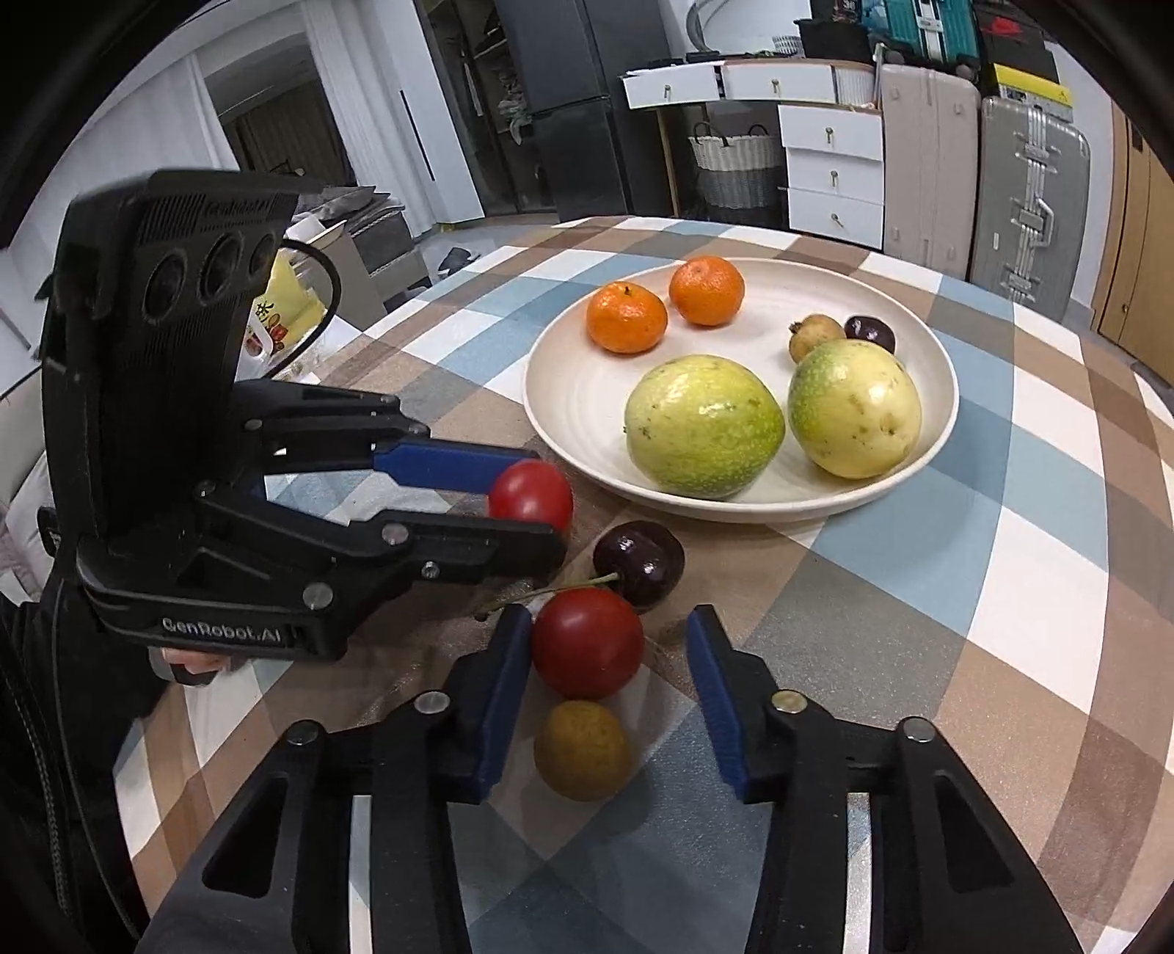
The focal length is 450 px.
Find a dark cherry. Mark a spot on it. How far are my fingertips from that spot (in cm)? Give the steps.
Where the fingertips would meet: at (612, 632), depth ≈ 12.9 cm
Dark cherry: at (642, 551), depth ≈ 14.4 cm
Forward = object depth − fingertip depth = 14.4 − 12.9 = 1.5 cm
Right of the fingertips ≈ 1.0 cm
Down from the fingertips ≈ -2.3 cm
Straight-line distance = √(forward² + right² + down²) = √(1.5² + 1.0² + (-2.3)²) = 2.9 cm
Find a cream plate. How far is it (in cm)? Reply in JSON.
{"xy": [577, 389], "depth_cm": 23.0}
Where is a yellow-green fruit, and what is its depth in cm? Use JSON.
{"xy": [580, 746], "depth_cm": 10.6}
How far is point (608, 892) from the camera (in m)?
0.095
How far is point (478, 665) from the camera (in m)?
0.086
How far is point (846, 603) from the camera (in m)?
0.137
